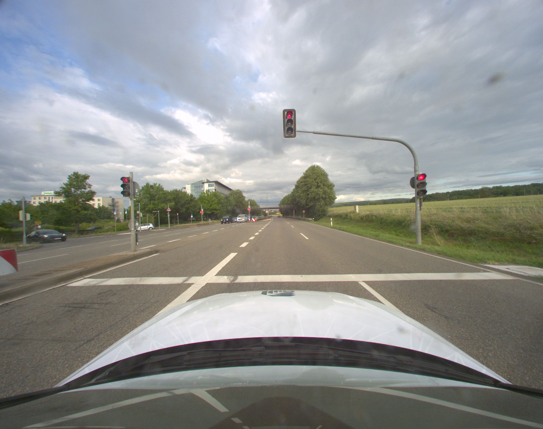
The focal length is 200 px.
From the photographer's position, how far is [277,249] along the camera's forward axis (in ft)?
28.9

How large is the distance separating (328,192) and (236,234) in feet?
111

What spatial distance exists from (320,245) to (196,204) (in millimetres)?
55898

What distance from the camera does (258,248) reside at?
362 inches

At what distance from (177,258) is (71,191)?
52985mm

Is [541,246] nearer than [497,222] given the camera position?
Yes

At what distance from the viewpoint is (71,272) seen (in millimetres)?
5304

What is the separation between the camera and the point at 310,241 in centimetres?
1153

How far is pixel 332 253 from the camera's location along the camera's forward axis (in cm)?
782

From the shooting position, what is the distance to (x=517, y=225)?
8.89 m

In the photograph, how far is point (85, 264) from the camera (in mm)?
6316

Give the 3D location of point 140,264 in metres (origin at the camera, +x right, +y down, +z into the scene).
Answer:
(-4.34, 1.64, 6.57)

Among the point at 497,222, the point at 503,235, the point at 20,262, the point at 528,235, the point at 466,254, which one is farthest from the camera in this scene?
the point at 497,222

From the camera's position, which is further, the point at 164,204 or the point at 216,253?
the point at 164,204

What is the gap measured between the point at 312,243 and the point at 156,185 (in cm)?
5311

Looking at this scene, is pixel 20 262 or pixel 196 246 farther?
pixel 196 246

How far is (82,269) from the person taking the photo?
5629 millimetres

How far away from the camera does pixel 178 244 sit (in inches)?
447

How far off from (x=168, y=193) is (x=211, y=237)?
168ft

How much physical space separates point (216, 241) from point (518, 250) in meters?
13.8

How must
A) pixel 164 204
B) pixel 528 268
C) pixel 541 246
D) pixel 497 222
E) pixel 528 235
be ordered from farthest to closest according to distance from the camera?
pixel 164 204, pixel 497 222, pixel 528 235, pixel 541 246, pixel 528 268

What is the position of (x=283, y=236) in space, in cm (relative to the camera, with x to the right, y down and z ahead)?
(56, 161, 1419)

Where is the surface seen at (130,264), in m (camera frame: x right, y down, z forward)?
(-4.78, 1.66, 6.69)
